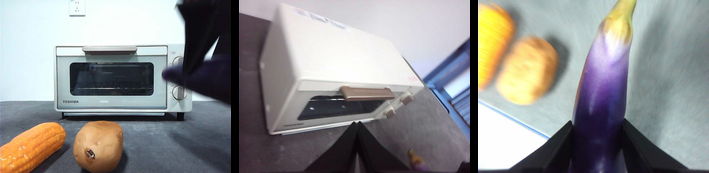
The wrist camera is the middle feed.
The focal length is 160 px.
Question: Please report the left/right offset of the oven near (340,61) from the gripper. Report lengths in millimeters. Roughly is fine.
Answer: Left: 33 millimetres

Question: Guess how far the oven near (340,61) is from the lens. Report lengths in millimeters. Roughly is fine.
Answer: About 312 millimetres

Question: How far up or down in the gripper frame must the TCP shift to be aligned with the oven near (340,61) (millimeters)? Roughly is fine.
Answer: Up: 7 millimetres

